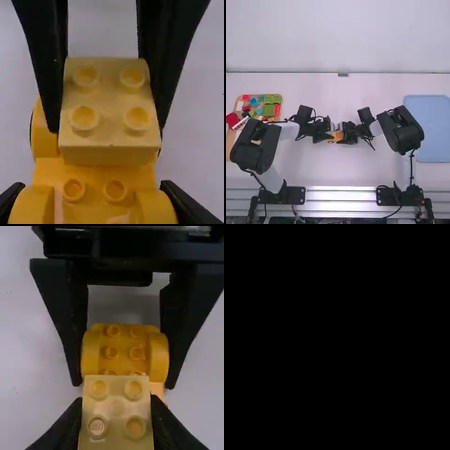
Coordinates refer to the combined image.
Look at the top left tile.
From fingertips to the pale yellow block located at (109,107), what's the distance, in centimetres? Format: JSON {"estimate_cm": 4.3}
